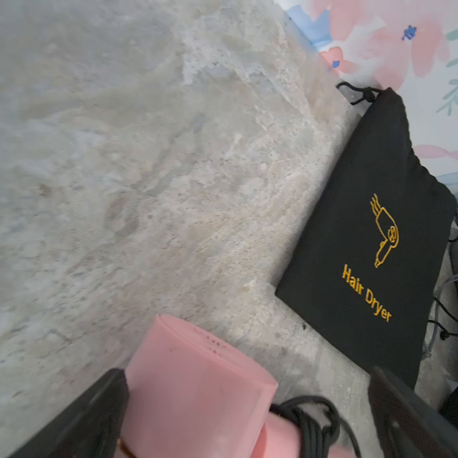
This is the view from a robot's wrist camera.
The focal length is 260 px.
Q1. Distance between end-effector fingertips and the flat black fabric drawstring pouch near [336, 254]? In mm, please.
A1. 160 mm

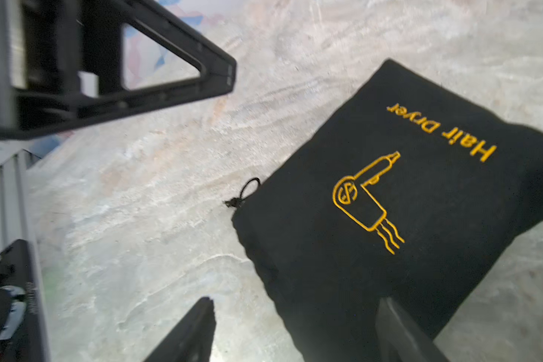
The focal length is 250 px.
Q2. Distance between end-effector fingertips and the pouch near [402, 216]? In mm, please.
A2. 168 mm

